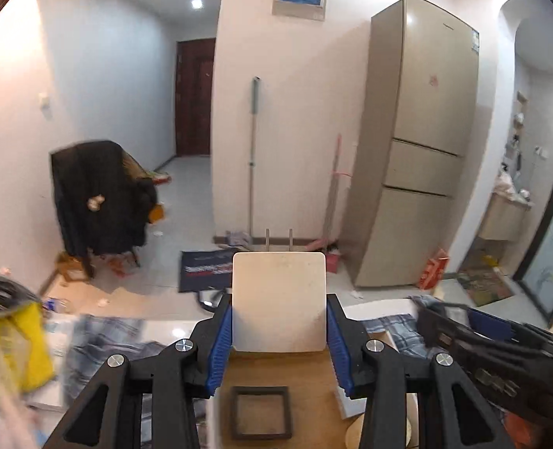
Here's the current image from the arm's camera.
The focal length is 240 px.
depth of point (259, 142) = 57 inches.
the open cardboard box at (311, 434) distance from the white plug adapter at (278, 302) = 9 inches.
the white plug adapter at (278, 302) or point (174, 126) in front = The white plug adapter at (278, 302).
